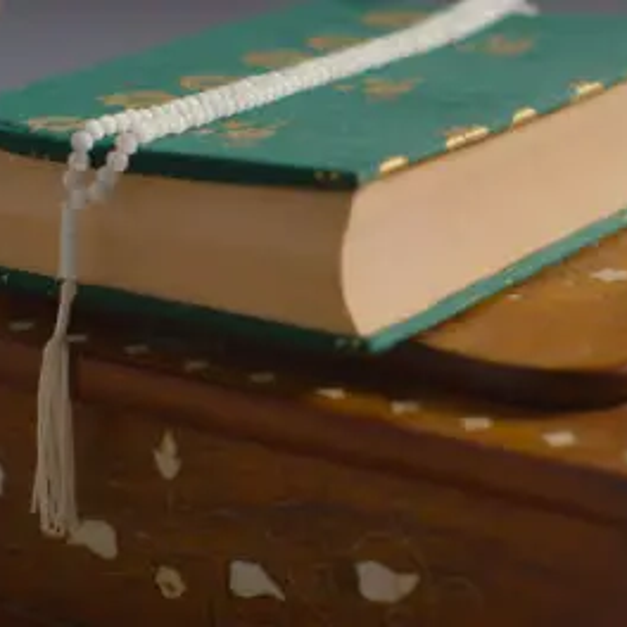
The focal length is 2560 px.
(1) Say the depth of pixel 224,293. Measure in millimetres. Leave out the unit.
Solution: 745
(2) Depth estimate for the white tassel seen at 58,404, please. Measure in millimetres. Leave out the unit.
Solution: 764
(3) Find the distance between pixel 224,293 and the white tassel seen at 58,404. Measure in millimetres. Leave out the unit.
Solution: 63
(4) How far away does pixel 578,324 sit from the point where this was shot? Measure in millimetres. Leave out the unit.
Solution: 741
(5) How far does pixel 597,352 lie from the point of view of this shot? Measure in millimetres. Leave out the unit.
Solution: 717
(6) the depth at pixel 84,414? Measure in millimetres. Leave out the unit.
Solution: 777
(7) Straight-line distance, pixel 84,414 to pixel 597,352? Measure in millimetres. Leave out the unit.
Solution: 162
